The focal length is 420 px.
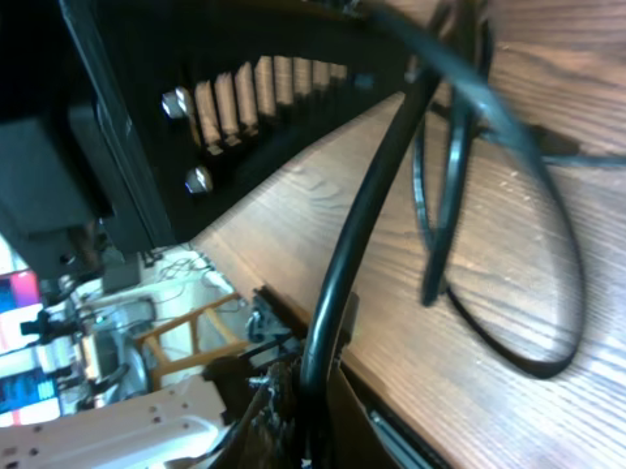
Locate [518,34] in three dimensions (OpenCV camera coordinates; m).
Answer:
(0.138, -0.135, 0.280)

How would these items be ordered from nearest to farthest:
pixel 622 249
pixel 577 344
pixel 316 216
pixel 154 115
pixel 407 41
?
pixel 154 115 → pixel 407 41 → pixel 622 249 → pixel 577 344 → pixel 316 216

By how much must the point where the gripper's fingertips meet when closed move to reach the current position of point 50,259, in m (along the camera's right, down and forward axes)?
(-0.064, -0.028, 0.006)

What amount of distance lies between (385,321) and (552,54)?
0.916ft

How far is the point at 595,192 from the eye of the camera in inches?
10.30

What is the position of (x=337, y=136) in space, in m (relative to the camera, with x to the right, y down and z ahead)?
(0.025, -0.103, 0.442)

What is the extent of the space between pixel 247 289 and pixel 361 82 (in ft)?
1.980

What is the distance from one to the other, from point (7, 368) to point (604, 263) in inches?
141.54

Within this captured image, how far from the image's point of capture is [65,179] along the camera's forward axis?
3.60 inches

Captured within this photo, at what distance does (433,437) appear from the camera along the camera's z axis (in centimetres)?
41.6

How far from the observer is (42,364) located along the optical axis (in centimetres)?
284.3

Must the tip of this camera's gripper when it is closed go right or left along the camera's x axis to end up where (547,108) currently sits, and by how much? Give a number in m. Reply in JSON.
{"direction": "right", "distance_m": 0.153}

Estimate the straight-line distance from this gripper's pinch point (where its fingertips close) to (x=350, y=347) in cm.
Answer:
41.6

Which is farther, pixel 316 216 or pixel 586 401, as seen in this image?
pixel 316 216

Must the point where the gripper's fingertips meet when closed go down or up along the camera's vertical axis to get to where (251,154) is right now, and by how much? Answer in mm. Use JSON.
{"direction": "up", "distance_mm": 55}

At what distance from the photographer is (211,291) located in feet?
9.994

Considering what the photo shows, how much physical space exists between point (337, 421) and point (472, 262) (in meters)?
0.304

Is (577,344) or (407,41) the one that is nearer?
(407,41)

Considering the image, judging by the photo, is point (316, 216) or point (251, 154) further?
point (316, 216)

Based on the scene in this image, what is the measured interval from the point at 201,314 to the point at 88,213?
2.633 meters

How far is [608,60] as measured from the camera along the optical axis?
24.3 cm

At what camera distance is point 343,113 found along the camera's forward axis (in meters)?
0.115

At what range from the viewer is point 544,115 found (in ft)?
0.908

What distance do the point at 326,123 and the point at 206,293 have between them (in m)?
3.128

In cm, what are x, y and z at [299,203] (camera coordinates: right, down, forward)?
(-1.7, -3.8, 52.1)

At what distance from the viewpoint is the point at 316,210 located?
496mm

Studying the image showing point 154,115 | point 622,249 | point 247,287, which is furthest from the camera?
point 247,287
